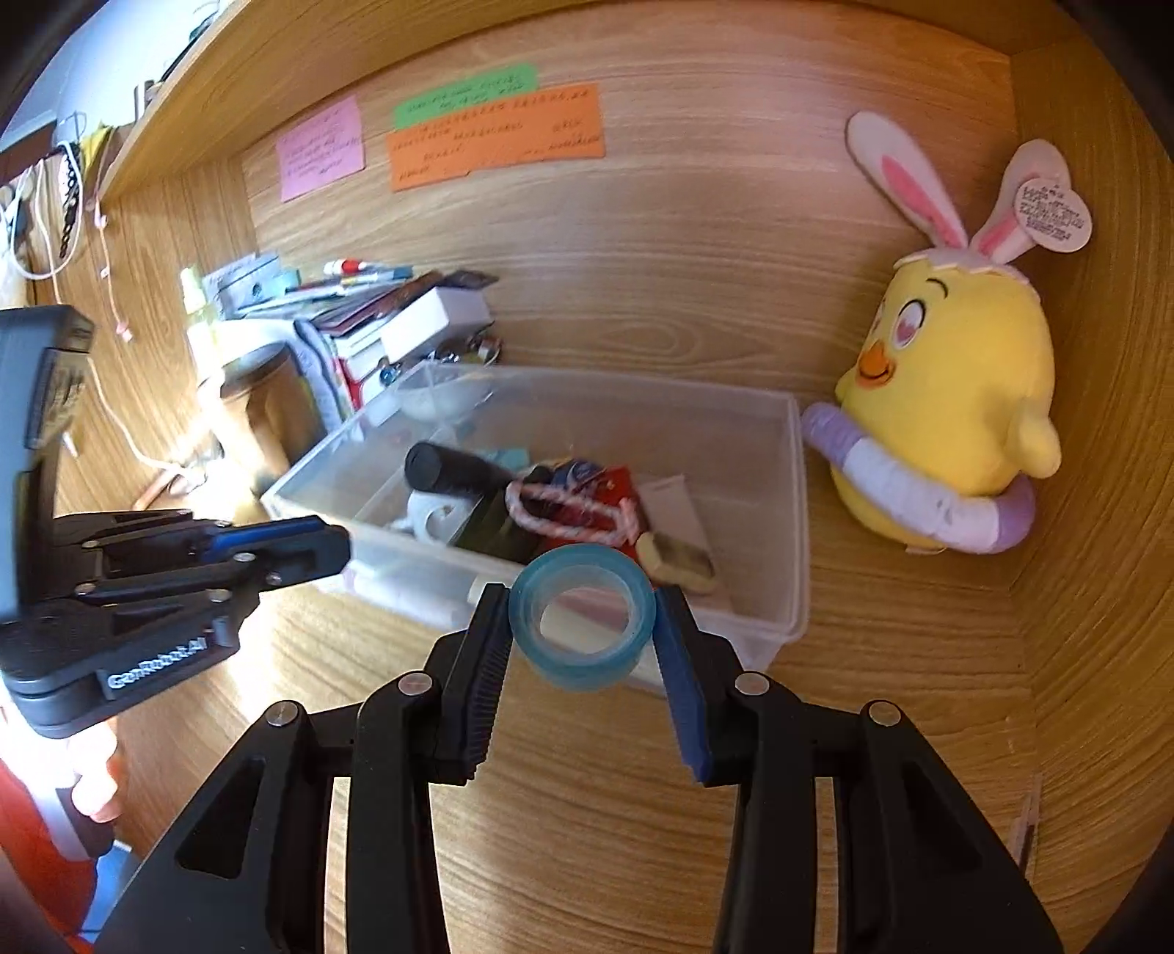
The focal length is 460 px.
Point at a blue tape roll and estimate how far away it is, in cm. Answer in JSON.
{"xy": [577, 564], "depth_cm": 12.2}
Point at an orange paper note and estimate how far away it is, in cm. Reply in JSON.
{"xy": [548, 124], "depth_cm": 26.1}
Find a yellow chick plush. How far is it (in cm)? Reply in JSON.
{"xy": [935, 428], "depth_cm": 16.2}
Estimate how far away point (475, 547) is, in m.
0.211
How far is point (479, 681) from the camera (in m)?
0.082
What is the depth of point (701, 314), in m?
0.322
